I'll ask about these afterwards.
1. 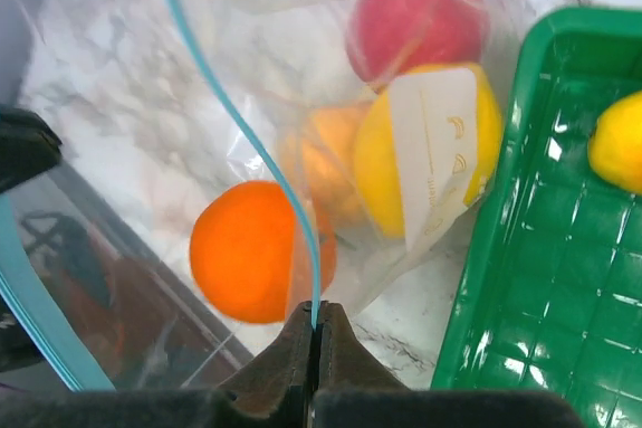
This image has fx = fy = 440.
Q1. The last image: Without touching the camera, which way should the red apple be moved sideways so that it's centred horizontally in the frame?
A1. Left.

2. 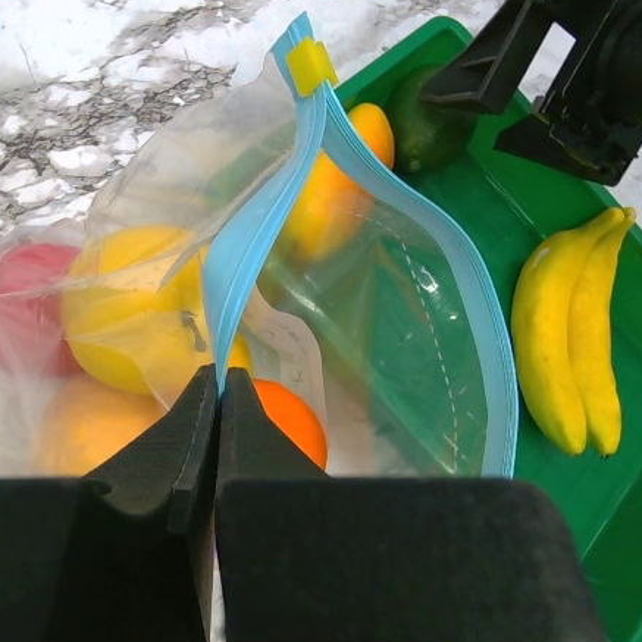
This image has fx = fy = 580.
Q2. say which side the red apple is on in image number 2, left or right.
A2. Left.

